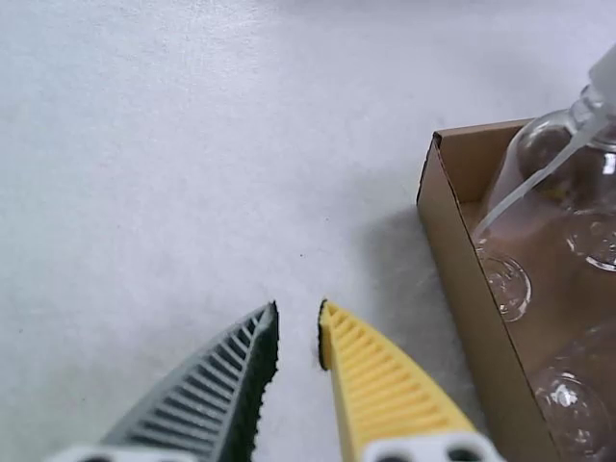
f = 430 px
For this image, determine the depth of the box @ 459,264. In m, please. Round it.
Around 0.18m.
How far into the scene is the spot at 495,343, counting from the camera in m? Round it.
Close to 0.15m.
Which has the larger depth value, the spot at 88,402 or the spot at 339,205?
My answer is the spot at 339,205.
Tell me the distance from the viewpoint to the spot at 235,175. In m, please. Round it.
The camera is 0.24m from the spot at 235,175.
Looking at this photo, what's the depth of the spot at 551,212 in m? Round it.
Depth: 0.15m.
Quick check: how far is the box @ 459,264 from the spot at 495,343 in m? Round it.
The distance is about 0.04m.
